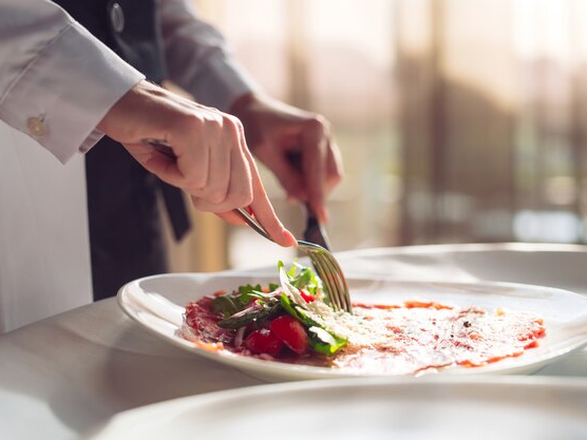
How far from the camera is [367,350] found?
673mm

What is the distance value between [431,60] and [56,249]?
2237mm

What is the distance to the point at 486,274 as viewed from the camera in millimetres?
1054

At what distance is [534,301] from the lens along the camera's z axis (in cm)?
84

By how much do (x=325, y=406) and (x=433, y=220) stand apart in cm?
274

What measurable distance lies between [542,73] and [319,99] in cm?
88

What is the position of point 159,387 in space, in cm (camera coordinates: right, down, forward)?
(-10, 13, 60)

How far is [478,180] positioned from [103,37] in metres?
2.17

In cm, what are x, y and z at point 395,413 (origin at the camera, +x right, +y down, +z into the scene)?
(5, 9, 38)

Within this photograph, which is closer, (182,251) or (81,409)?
(81,409)

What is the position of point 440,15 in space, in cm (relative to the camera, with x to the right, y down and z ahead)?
(56, -78, 298)

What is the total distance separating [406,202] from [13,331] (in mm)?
2490

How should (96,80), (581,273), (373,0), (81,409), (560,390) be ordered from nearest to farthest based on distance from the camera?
(560,390) < (81,409) < (96,80) < (581,273) < (373,0)

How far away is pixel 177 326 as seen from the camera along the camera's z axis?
0.73m

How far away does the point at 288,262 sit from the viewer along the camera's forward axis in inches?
40.4

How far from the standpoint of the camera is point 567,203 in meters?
3.13

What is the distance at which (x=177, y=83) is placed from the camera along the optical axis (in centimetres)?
148

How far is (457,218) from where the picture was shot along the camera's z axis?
3.07 meters

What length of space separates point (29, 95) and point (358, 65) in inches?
91.6

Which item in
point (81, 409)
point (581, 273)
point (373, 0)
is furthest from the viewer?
point (373, 0)

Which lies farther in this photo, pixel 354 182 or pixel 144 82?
pixel 354 182

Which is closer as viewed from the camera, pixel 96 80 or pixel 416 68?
pixel 96 80

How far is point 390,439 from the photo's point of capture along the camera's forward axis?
1.18 feet
